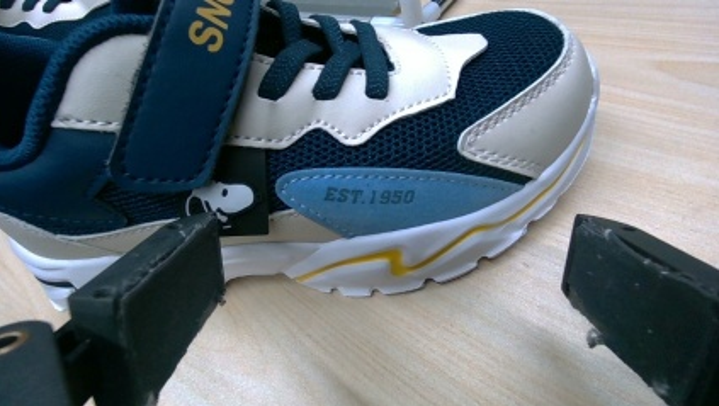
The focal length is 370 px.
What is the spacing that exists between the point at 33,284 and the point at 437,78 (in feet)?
0.673

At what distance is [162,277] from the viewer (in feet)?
0.211

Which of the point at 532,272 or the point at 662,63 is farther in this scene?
the point at 662,63

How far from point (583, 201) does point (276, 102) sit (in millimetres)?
109

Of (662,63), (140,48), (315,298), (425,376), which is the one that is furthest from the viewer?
(662,63)

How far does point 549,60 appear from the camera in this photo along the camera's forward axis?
0.108m

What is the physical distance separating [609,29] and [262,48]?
180 mm

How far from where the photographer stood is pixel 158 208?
0.317ft

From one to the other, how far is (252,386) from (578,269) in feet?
0.331

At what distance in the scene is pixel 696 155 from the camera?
13.0 cm

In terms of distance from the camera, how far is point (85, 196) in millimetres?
93

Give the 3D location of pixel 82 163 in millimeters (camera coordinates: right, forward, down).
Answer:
(-65, 86, -9)

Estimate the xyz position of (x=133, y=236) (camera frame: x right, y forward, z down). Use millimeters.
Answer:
(-66, 106, 10)

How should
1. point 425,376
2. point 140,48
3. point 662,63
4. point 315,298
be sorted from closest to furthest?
point 140,48 → point 425,376 → point 315,298 → point 662,63

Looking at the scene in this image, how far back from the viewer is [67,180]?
89 millimetres

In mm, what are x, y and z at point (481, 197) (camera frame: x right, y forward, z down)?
(36, 108, -2)

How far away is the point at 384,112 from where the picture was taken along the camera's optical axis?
10.0cm

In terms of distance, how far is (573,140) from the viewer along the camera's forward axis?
11.4cm

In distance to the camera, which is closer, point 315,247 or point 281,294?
point 315,247

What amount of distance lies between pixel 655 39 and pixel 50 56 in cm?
23.0

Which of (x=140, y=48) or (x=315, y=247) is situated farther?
(x=315, y=247)

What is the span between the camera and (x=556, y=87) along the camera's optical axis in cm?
10.6

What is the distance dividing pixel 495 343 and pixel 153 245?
94mm
